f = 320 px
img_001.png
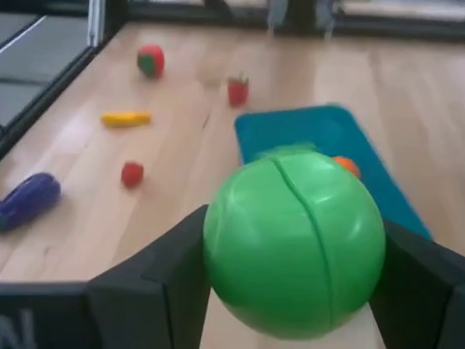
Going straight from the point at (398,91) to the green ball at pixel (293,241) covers 19.8 inches.
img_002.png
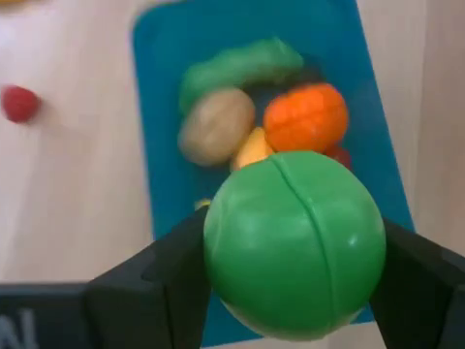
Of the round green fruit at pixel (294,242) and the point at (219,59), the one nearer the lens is the round green fruit at pixel (294,242).
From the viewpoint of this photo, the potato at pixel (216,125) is 7.8 inches away.
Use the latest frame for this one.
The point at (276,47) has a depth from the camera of 8.3 inches.
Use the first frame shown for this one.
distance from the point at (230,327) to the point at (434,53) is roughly 23.7 inches
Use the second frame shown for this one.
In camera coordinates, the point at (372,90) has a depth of 6.6 inches.
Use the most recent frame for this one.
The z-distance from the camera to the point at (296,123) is 7.4 inches.
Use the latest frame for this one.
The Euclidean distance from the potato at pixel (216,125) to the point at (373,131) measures 3.6 inches.
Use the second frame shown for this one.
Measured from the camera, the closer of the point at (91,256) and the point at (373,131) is the point at (373,131).
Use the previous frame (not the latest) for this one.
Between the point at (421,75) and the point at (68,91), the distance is 22.7 inches.
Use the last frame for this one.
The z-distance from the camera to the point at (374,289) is 3.1 inches.
